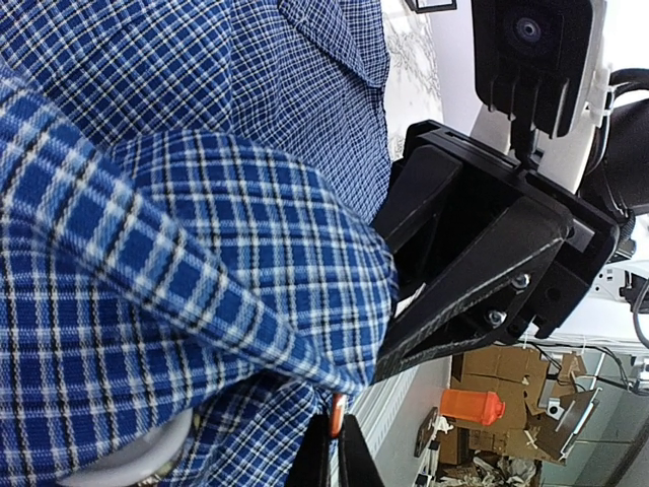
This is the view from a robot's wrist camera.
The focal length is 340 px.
Is the brooch at 337,414 more than 4 centimetres from where the picture was taken? (yes/no) -> yes
How far back from the lens is point 359,33? Reply in plain English. -> Its depth is about 25.5 centimetres.
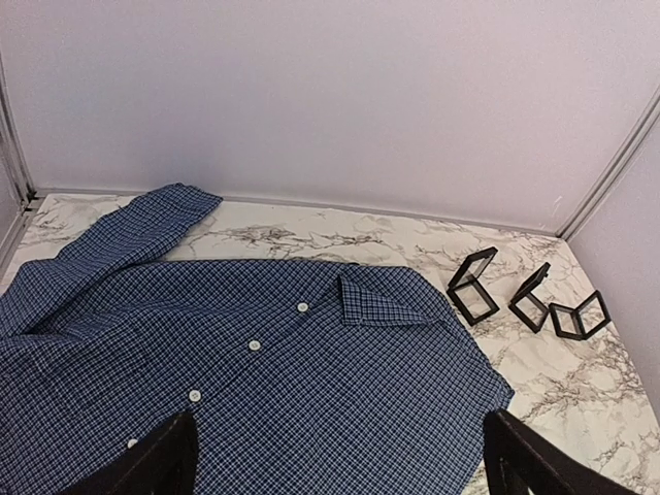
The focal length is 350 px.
Is the shirt at 309,383 more than 20 centimetres from where the picture was taken? (yes/no) -> yes
How far back from the lens is point 500,443? Reply in plain English. -> Its depth is about 8.0 centimetres.
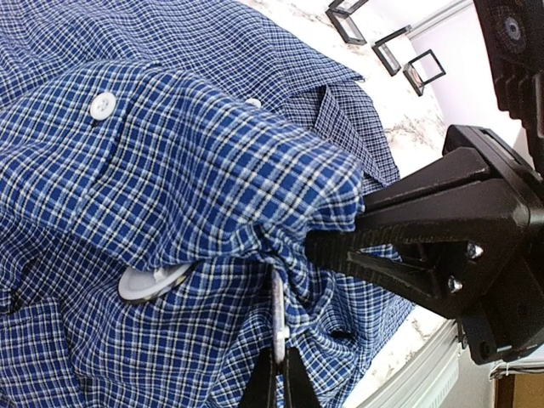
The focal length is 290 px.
Is point 507,75 more than 11 centimetres from where the picture was taken? (yes/no) -> no
How far back from the lens is the brooch at 278,308? Reply in plain English. -> Its depth is about 9.5 centimetres.
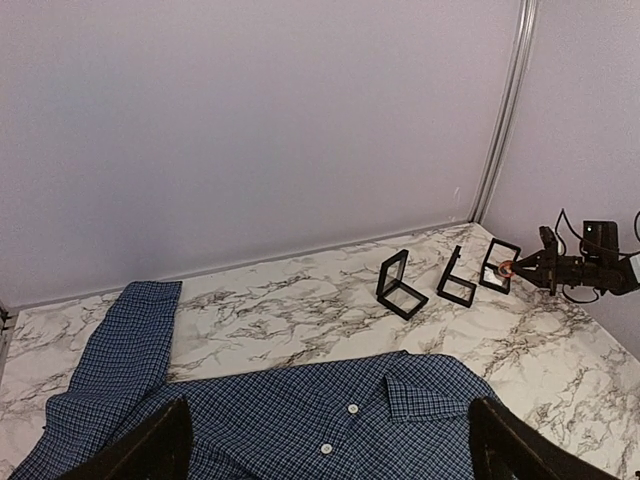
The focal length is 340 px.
Is the tiny orange-red round ornament at 505,267 more than 100 centimetres from where the picture was taken? (yes/no) -> no
How far back from the lens is point 580,438? Reply in plain English. -> Its depth is about 35.1 centimetres.
